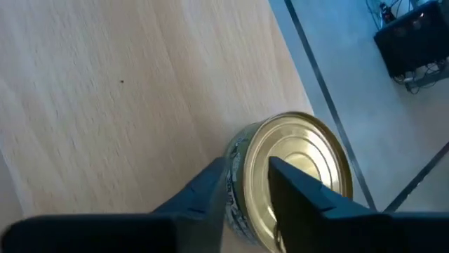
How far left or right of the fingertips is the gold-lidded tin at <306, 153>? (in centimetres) 3.7 centimetres right
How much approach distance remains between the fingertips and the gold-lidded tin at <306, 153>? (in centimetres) 3.1 centimetres
